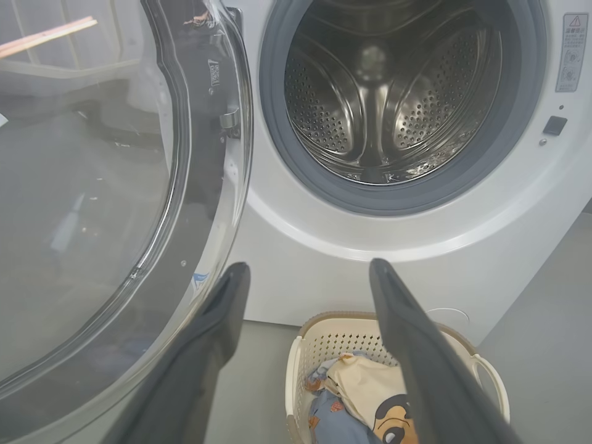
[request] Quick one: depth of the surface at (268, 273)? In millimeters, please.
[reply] 505 millimeters
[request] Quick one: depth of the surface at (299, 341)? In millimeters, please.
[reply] 429 millimeters
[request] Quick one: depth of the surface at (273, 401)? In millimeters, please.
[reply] 495 millimeters
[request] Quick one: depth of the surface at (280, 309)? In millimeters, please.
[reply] 560 millimeters
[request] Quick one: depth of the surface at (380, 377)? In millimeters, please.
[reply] 447 millimeters
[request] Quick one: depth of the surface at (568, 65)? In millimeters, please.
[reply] 292 millimeters
